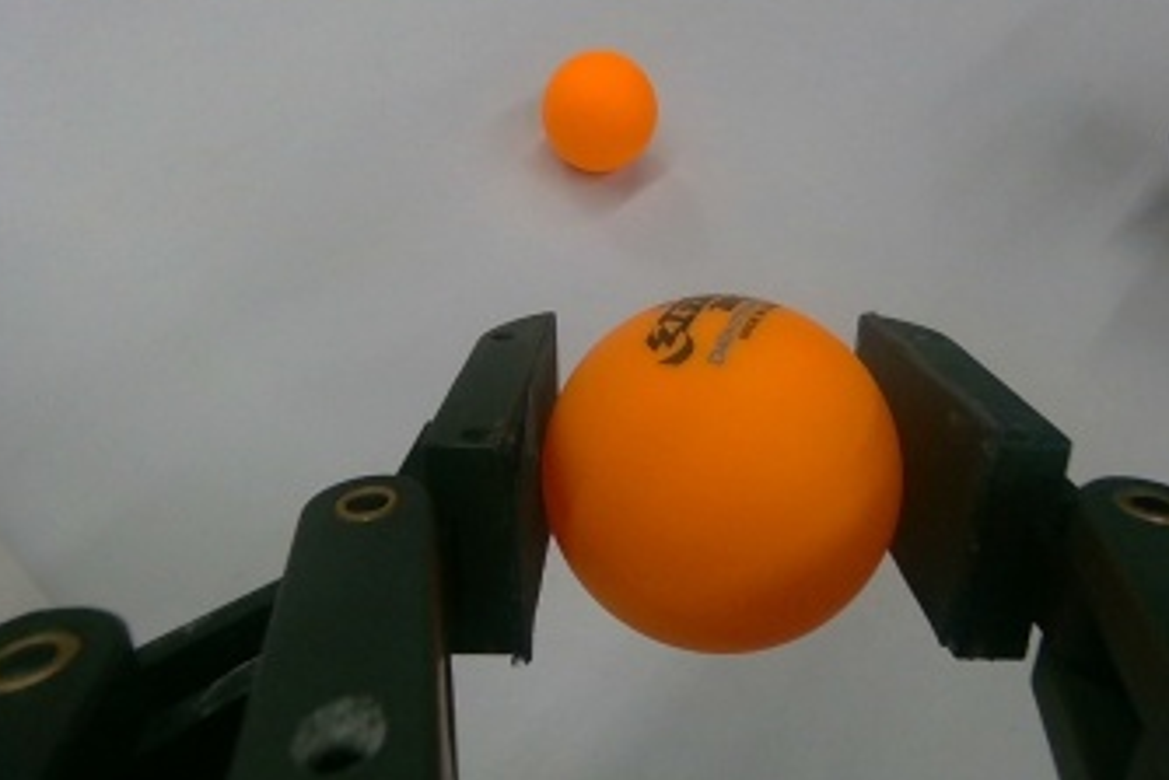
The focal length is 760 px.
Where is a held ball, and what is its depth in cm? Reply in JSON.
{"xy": [722, 470], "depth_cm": 7.7}
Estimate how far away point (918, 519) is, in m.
0.086
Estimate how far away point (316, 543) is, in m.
0.066
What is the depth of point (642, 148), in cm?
26.2
